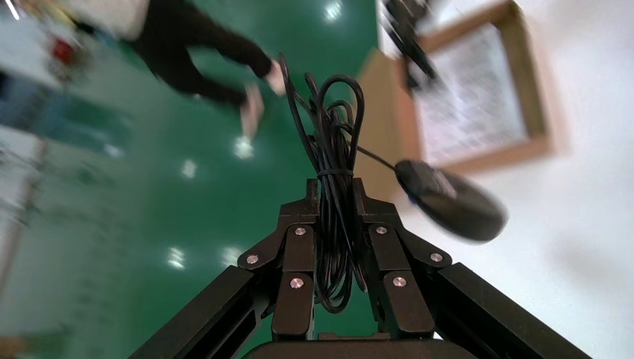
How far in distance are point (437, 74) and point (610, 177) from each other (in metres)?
0.266

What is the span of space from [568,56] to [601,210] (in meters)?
0.205

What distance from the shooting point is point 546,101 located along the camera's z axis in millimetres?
421

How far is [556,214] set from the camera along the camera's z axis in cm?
38.6

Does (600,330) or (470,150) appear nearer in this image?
(600,330)

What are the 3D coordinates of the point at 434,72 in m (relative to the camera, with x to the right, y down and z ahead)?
(0.187, -0.178, 0.521)

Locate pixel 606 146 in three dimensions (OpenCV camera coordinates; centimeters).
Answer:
(33.7, -4.4, 37.6)

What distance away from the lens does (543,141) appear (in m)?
0.406

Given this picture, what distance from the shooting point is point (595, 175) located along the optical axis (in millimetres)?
375

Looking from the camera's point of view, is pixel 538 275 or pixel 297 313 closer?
pixel 297 313

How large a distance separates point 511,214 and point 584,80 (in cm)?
19.0

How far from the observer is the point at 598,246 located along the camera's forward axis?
0.355 metres

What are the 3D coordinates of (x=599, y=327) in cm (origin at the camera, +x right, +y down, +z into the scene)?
(29.5, 15.1, 33.8)

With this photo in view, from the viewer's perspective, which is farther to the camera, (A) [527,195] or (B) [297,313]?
(A) [527,195]

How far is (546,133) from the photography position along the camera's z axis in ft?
1.327

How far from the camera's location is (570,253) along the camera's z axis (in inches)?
14.48

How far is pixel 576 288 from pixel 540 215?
0.087m

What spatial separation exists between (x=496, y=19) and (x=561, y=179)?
25.6 cm

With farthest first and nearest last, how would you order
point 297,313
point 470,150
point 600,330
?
point 470,150
point 600,330
point 297,313

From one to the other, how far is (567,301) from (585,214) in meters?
0.101

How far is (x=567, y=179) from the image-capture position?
0.389 m

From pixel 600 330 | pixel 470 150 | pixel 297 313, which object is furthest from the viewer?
pixel 470 150

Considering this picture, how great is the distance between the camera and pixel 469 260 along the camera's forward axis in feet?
1.399
